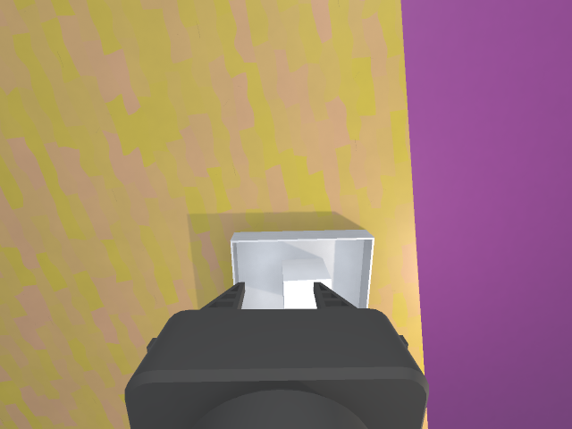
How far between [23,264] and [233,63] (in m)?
0.390

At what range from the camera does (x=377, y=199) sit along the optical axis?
0.343m

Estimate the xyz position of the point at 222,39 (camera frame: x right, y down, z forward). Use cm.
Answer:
(-7.2, -19.8, 28.5)

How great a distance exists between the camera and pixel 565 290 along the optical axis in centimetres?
132.8

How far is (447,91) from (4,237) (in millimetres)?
1365

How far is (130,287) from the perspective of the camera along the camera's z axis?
363mm

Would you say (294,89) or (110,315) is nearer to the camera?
(294,89)

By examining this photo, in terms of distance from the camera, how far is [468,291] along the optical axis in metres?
1.304

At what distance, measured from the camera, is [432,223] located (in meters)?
1.194

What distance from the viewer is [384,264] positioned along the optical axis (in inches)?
14.56

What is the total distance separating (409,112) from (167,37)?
103.6 centimetres

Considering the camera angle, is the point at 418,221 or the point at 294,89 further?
the point at 418,221

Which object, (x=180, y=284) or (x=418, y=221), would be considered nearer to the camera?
(x=180, y=284)

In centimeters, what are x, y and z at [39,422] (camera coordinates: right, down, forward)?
(-41.2, 34.8, 42.2)

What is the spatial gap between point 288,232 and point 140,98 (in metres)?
0.242

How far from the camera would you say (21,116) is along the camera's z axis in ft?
0.976

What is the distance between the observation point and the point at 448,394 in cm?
148.9
